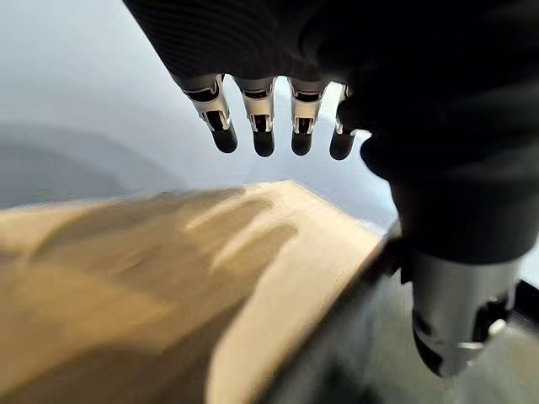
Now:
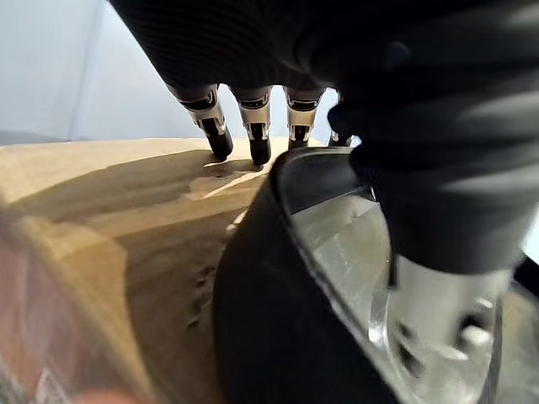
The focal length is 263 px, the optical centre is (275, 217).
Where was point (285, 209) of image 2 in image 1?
moved
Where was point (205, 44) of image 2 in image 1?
on the gripper
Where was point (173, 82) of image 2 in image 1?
on the gripper
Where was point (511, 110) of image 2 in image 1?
moved
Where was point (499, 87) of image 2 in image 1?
on the gripper
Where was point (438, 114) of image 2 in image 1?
on the gripper
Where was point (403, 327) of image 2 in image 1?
on the gripper
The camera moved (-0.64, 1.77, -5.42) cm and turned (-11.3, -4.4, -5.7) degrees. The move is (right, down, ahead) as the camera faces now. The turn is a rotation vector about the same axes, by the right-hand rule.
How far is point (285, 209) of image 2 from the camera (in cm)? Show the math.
In image 1: it moved, so can't triangulate
Depth ≈ 7.4 cm
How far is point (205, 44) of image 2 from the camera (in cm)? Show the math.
In image 1: it moves with the camera, so can't triangulate
Depth ≈ 7.3 cm
